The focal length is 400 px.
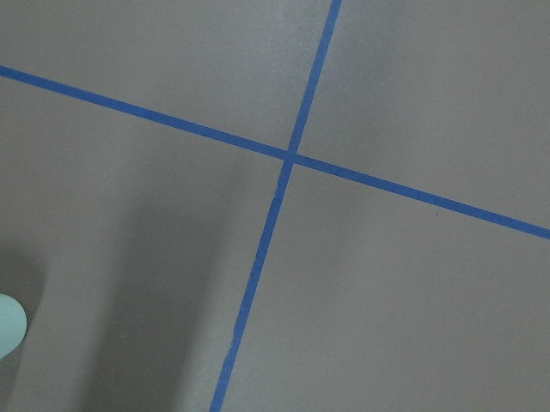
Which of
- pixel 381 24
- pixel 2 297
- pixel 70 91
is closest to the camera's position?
pixel 2 297

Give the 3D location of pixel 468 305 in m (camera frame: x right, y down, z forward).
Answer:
(0.197, 0.103, 0.402)

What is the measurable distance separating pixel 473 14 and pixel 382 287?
31.5cm

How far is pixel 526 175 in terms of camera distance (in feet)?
1.377

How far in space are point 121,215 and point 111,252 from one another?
37 mm

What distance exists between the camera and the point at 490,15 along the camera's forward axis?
436 mm

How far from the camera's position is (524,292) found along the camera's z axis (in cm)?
40.8

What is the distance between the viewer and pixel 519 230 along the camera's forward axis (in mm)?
414

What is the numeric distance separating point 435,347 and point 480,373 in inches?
2.11

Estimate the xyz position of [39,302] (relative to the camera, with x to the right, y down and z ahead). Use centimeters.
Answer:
(-22.4, 9.3, 37.6)

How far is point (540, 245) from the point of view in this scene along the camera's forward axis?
0.413m

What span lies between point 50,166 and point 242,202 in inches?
7.57

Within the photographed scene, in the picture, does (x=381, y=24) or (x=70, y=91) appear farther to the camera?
(x=381, y=24)

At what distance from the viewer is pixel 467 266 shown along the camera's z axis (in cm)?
40.6

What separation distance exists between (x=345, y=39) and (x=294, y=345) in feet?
1.055

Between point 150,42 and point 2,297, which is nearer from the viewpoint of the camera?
point 2,297

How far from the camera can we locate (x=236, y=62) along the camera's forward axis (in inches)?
16.24

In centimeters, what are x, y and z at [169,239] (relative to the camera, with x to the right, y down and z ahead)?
(-10.4, 3.5, 39.0)

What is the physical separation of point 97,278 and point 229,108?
0.212 metres

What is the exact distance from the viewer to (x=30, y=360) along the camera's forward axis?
370 mm

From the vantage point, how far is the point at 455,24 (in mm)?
432

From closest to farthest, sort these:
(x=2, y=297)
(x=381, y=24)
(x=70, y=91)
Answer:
1. (x=2, y=297)
2. (x=70, y=91)
3. (x=381, y=24)
